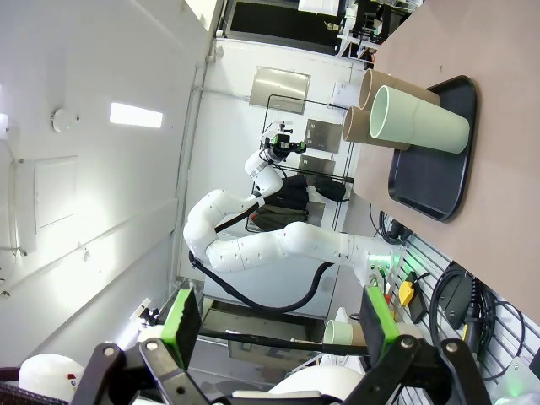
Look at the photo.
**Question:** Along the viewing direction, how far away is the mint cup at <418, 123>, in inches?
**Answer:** Depth: 16.3 inches.

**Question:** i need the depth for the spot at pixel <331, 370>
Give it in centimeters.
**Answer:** I'd estimate 30.8 centimeters.

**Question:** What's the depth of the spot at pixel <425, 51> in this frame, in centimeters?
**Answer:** Roughly 60.6 centimeters from the viewpoint.

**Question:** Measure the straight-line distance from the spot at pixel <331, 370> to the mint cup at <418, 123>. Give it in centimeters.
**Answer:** The distance is about 36.5 centimeters.

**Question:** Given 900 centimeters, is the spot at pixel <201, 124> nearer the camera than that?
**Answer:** yes

